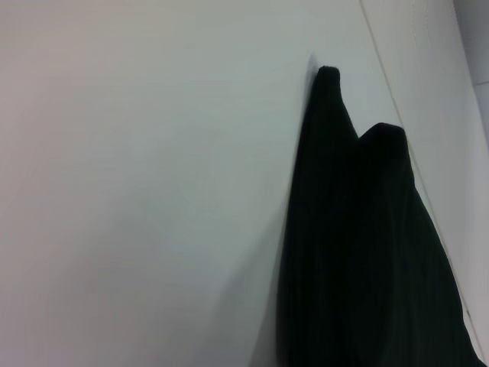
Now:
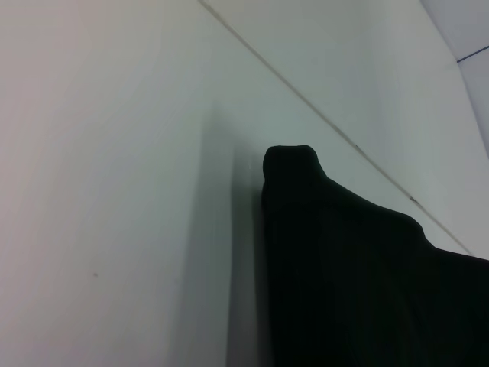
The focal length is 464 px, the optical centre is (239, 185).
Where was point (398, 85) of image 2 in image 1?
[472, 220]
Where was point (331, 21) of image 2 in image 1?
[449, 162]
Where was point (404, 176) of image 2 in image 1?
[467, 289]
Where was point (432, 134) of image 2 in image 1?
[483, 267]
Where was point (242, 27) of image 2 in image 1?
[419, 156]
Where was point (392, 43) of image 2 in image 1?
[473, 187]
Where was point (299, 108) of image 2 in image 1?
[432, 217]
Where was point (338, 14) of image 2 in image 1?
[453, 158]
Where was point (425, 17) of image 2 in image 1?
out of view
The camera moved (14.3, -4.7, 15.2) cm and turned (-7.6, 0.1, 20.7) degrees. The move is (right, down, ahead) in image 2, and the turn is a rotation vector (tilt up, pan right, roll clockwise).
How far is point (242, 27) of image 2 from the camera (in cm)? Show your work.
In image 1: (419, 156)
Lens distortion: small
Corrected for the turn = (419, 156) rotated by (7.6, -0.1, -20.7) degrees = (389, 31)
Shift in x = 389 - 242 = 147 px
Pixels from centre = 389 - 239 = 150 px
Depth = (focal length * move right - pixels from centre * move ahead) / shift = (464 * 14.3 - 150 * 15.2) / 147 = (6635.2 - 2280) / 147 = 4355.2 / 147 = 29.6 cm
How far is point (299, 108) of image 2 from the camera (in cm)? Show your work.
In image 1: (432, 217)
Lens distortion: small
Corrected for the turn = (432, 217) rotated by (7.6, -0.1, -20.7) degrees = (421, 86)
Shift in x = 421 - 299 = 122 px
Pixels from centre = 421 - 239 = 182 px
Depth = (focal length * move right - pixels from centre * move ahead) / shift = (464 * 14.3 - 182 * 15.2) / 122 = (6635.2 - 2766.4) / 122 = 3868.8 / 122 = 31.7 cm
